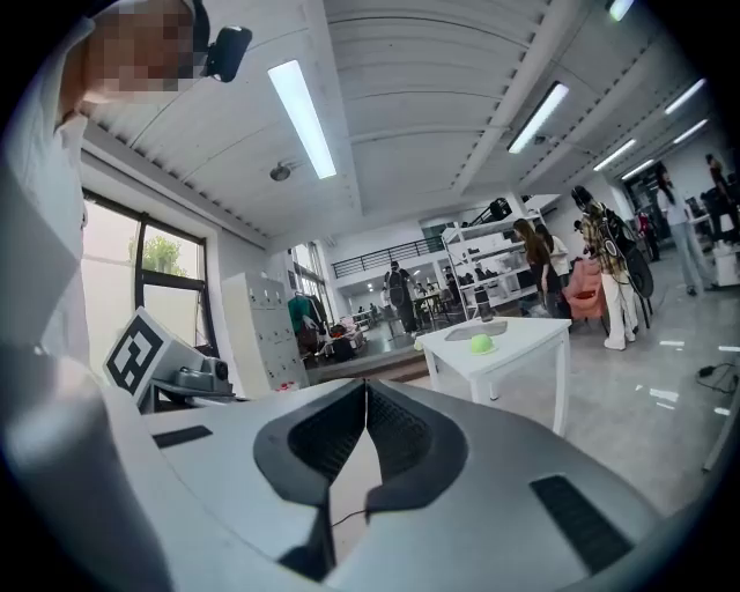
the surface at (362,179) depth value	2.3 m
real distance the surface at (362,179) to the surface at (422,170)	1.0 m
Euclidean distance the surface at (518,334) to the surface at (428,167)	2.7 m
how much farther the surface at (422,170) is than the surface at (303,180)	0.4 m
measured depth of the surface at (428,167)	2.3 m
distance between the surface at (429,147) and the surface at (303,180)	1.8 m
